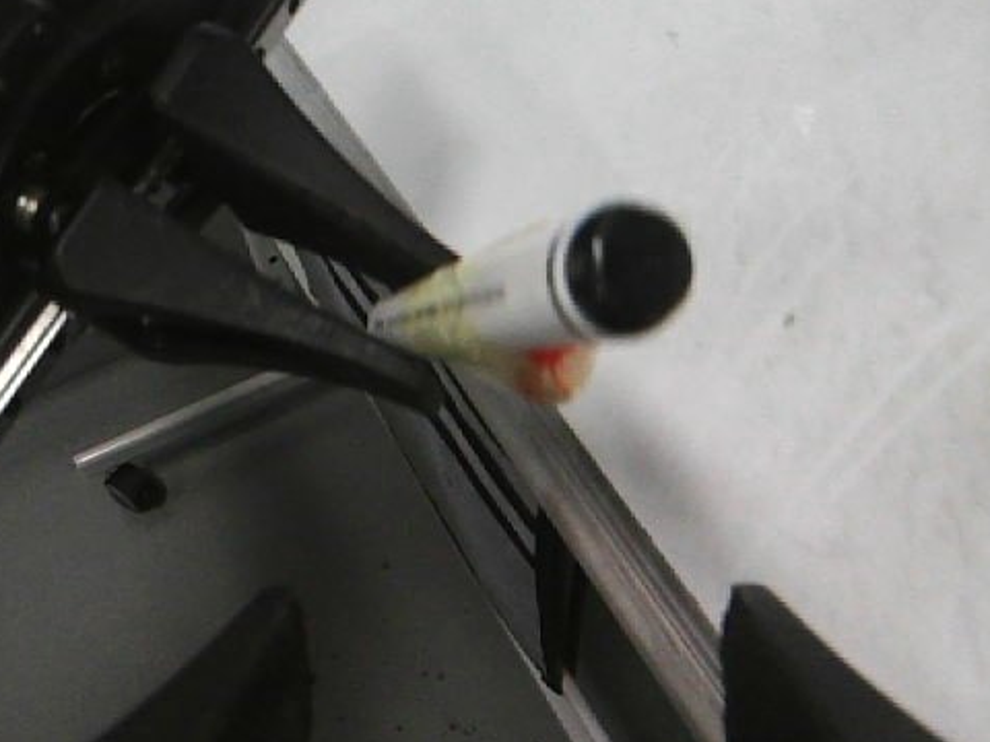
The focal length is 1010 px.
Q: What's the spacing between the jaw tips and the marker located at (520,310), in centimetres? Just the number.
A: 4.2
